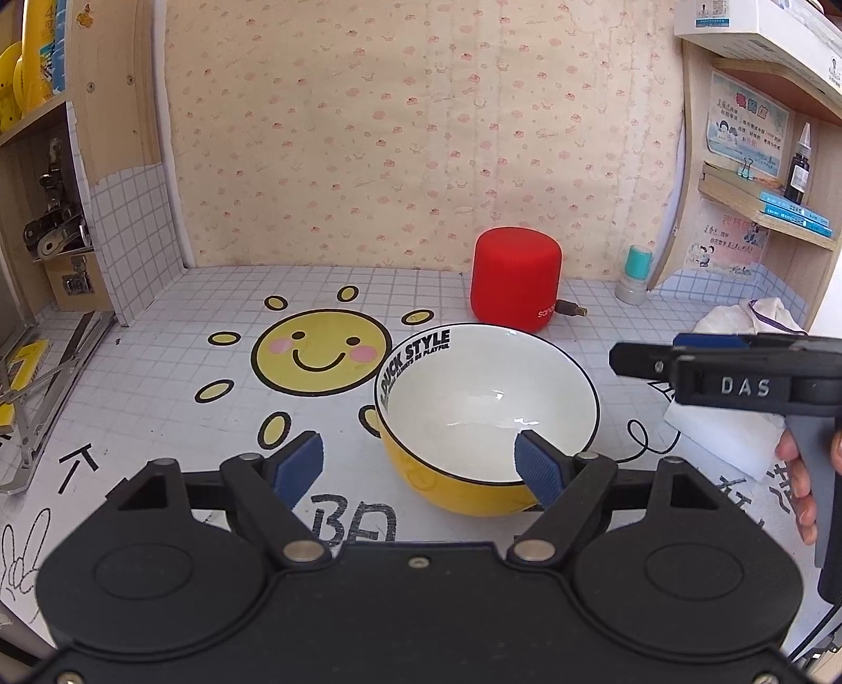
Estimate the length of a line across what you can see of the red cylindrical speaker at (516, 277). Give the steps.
Physical size ≈ 7.6 cm
Edge pixels: (472, 271), (558, 284)
Size in the image = sqrt((558 - 472)^2 + (284 - 271)^2) = 87 px
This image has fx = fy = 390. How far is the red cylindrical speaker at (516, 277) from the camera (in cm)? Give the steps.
Depth = focal length * physical size / size in the image = 390 * 7.6 / 87 = 34.1 cm
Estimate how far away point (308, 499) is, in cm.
21.0
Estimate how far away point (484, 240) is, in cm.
32.7
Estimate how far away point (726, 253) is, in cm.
38.3
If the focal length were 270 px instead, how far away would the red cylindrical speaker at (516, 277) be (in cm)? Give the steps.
Depth = focal length * physical size / size in the image = 270 * 7.6 / 87 = 23.6 cm
